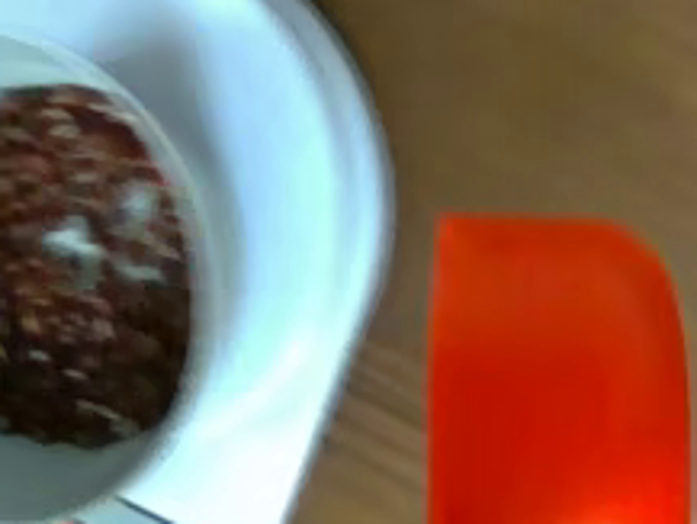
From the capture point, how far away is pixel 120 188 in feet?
0.93

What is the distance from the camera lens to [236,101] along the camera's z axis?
0.28 m

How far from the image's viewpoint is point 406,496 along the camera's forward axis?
1.049 ft

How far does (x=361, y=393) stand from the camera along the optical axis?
320mm

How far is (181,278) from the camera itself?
0.28 metres

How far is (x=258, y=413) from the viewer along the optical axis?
30.3cm

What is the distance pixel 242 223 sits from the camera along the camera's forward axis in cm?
28.2

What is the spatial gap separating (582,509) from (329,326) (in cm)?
20.1

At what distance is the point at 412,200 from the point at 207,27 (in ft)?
0.25

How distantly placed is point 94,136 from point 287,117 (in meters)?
0.05

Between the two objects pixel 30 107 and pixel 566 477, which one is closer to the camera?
pixel 566 477

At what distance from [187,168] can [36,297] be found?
65mm

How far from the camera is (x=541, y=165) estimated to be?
297 millimetres

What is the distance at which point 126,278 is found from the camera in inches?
11.24

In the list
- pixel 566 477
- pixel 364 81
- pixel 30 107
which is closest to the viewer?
pixel 566 477

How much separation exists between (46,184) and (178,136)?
40 millimetres

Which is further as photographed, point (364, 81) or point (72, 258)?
point (364, 81)

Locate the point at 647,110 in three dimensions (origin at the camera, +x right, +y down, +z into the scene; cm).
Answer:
(8.3, -4.2, 28.7)

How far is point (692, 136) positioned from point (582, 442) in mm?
206

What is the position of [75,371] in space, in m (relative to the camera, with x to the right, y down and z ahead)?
(-0.073, 0.030, 0.289)

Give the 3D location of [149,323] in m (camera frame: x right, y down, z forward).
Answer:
(-0.052, 0.017, 0.284)

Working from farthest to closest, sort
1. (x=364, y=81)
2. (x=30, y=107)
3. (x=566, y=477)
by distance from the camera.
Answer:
(x=364, y=81), (x=30, y=107), (x=566, y=477)
